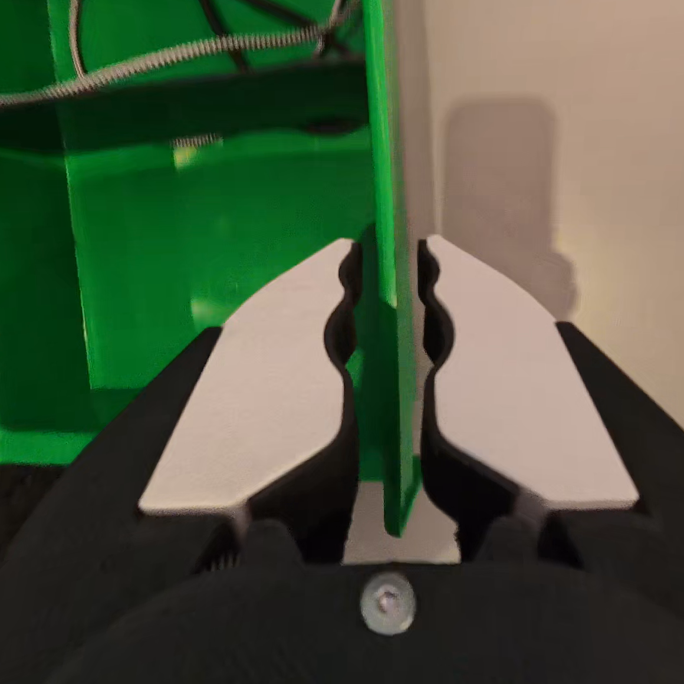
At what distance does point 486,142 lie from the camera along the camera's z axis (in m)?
0.195

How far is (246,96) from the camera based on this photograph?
0.552 ft

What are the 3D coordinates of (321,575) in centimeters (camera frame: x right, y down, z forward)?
(-0.2, 2.5, 5.8)

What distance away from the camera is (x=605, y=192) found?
18.5cm

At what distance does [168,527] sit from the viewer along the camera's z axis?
69mm

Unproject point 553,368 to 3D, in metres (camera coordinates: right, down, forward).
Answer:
(0.039, 0.004, 0.083)

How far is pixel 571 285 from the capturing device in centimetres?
19.9

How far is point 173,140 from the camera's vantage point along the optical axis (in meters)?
0.234

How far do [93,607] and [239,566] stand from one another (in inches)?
0.62

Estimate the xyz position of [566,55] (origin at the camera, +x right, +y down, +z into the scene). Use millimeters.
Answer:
(97, -124, 176)

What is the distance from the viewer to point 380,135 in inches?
4.65

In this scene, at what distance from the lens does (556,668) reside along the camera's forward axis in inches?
1.92

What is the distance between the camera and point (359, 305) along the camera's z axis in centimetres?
22.2
